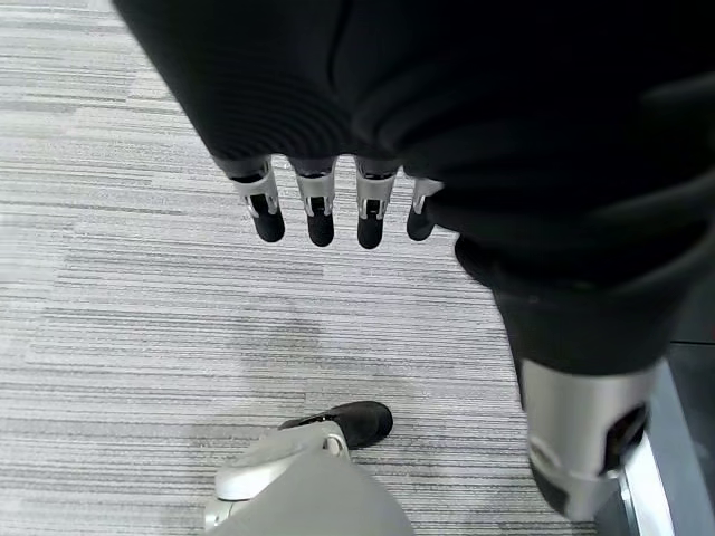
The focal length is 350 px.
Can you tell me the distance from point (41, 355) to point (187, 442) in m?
0.286

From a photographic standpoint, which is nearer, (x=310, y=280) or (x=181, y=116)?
(x=310, y=280)

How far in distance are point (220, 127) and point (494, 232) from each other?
0.055 meters

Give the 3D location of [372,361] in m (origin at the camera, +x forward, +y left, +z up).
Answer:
(0.623, -0.009, -0.129)

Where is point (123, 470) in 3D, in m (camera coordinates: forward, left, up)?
(0.515, 0.361, -0.269)

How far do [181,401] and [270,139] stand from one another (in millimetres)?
602

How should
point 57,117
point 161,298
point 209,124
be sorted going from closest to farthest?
point 209,124 < point 161,298 < point 57,117

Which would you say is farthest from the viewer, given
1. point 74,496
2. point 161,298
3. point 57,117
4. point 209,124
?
point 57,117

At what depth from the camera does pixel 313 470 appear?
165mm

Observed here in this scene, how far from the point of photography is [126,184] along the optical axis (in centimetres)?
72.3

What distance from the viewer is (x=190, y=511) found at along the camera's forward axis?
0.505 meters

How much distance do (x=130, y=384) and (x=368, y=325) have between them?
0.403m

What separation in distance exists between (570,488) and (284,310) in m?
0.616

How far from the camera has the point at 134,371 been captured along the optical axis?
573mm

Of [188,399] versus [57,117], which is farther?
[57,117]

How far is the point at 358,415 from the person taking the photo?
56.6 cm

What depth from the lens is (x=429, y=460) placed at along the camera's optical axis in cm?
56.9

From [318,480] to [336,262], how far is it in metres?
0.558

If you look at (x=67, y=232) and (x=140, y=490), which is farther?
(x=67, y=232)

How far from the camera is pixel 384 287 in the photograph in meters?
0.684

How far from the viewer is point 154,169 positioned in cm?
74.6

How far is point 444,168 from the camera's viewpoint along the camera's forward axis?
0.058 meters

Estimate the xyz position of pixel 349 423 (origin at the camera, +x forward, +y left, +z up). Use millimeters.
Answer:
(554, 29, -214)
